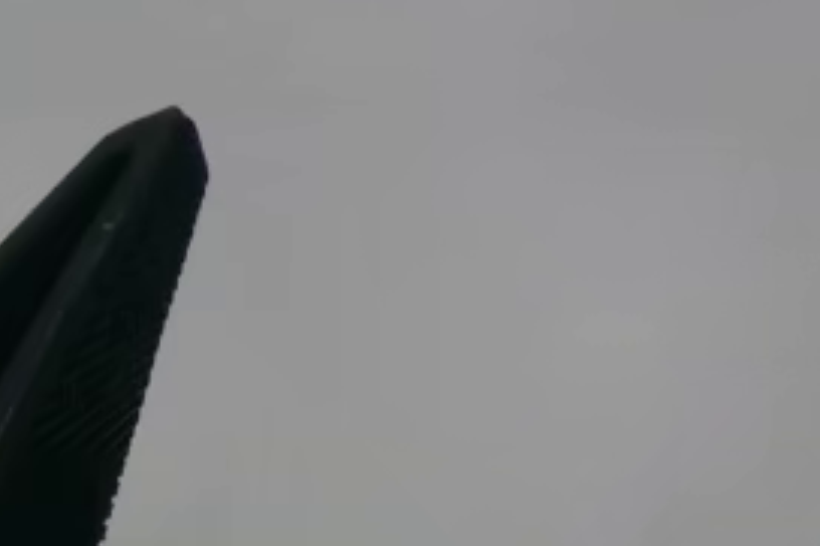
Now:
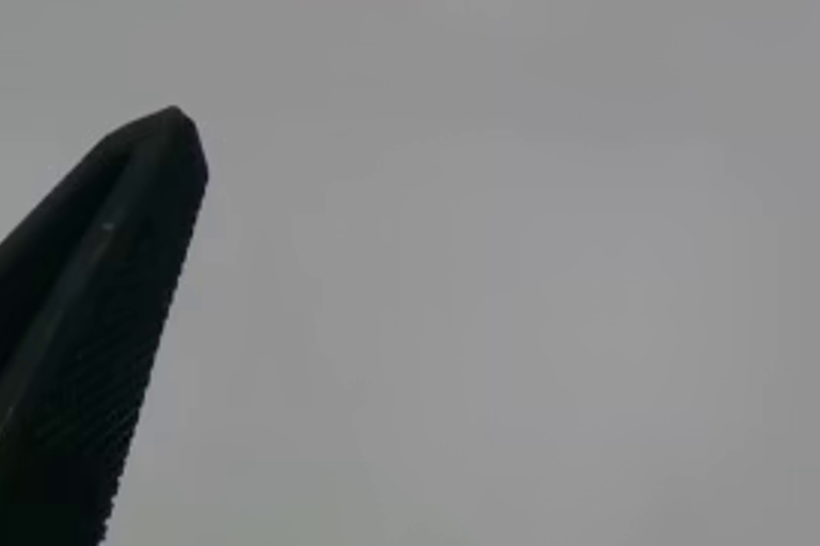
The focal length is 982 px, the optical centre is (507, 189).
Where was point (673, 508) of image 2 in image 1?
[675, 506]
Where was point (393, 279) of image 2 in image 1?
[396, 278]
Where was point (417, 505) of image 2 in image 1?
[420, 503]
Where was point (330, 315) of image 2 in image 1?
[333, 314]
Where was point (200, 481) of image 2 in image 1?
[204, 478]
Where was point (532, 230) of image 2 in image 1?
[534, 231]
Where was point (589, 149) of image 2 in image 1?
[591, 150]
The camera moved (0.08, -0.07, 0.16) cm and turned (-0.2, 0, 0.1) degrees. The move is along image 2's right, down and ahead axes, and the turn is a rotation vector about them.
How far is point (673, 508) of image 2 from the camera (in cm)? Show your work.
Match in image 1: (675, 506)
Lens distortion: small
With the camera's turn undone = (675, 506) rotated by (0.2, 0, -0.1) degrees = (675, 502)
Shift in y = 502 − 508 = -6 px, too small to triangulate
Depth by eye ≈ 23.9 cm
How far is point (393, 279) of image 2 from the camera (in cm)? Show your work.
Match in image 1: (396, 278)
Lens distortion: small
With the camera's turn undone = (396, 278) rotated by (0.2, 0, -0.1) degrees = (396, 275)
Shift in y = 275 − 279 = -4 px, too small to triangulate
Depth by eye ≈ 28.4 cm
